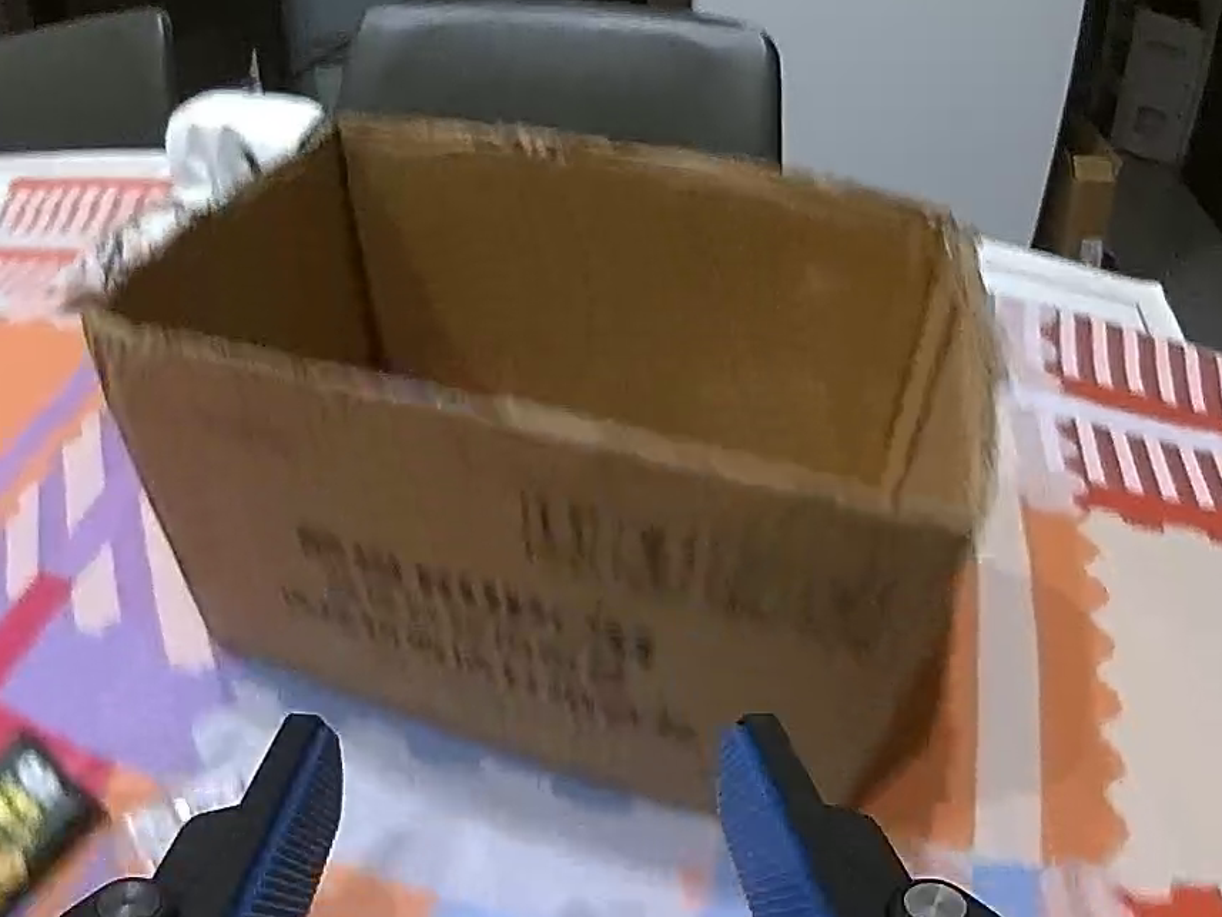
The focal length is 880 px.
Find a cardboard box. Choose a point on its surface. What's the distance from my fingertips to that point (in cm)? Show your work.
Where the fingertips would meet: at (536, 738), depth ≈ 12.9 cm
Cardboard box: at (575, 449), depth ≈ 17.4 cm
Ahead = object depth − fingertip depth = 17.4 − 12.9 = 4.5 cm
Right of the fingertips ≈ 0.8 cm
Down from the fingertips ≈ -4.6 cm
Straight-line distance = √(ahead² + right² + down²) = √(4.5² + 0.8² + (-4.6)²) = 6.5 cm
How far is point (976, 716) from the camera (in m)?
0.286
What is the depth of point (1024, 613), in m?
0.317
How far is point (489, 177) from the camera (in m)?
0.303
